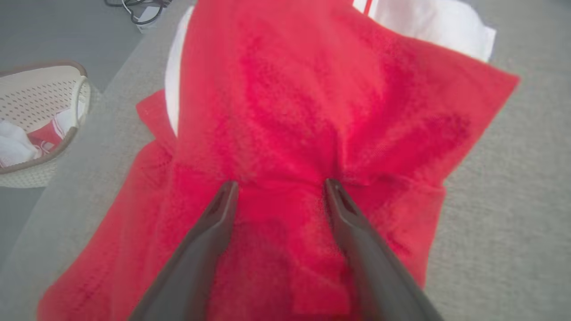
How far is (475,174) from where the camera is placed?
0.399 ft

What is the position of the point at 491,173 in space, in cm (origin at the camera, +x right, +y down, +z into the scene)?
(12.0, 0.2, 12.2)

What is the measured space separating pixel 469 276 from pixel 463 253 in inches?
0.42

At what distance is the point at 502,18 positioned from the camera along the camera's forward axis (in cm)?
17.9

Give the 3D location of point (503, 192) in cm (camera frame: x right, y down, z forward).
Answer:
(12.4, 1.3, 11.8)

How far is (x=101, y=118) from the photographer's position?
15.1cm

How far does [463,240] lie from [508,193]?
4.3cm

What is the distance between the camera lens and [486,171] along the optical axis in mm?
122

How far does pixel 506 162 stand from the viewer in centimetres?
12.5

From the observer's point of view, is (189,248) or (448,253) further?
(448,253)

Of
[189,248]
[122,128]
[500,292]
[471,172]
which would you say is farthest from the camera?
[122,128]

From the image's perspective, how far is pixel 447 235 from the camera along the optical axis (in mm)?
110

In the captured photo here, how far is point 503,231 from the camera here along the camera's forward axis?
0.111 m

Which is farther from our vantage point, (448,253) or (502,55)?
(502,55)

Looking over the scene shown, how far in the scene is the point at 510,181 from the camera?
0.121m

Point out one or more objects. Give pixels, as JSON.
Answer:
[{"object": "garment", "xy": [286, 111]}, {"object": "pale perforated basket", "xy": [40, 94]}]

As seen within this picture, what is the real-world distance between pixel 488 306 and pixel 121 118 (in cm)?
24.0

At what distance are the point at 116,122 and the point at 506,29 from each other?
320 millimetres
